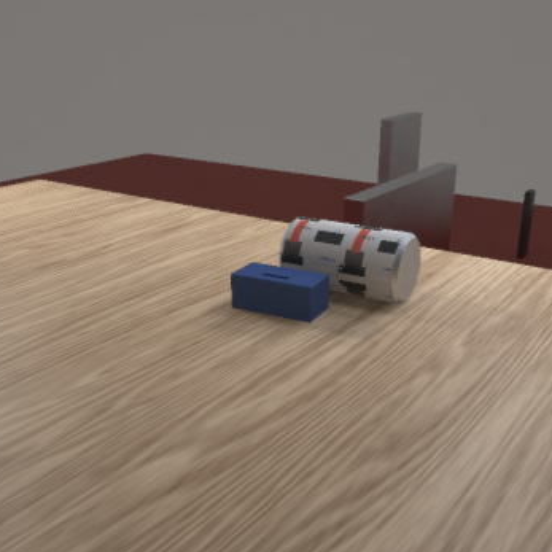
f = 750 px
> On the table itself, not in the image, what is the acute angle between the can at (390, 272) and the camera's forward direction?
60 degrees.
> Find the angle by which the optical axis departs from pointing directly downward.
71 degrees.
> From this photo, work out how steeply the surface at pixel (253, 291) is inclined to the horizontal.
90 degrees.
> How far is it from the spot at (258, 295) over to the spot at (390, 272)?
4.7 inches.
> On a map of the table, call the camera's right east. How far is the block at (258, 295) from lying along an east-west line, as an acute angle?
27 degrees.
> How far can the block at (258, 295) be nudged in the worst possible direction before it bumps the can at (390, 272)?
0.7 inches.
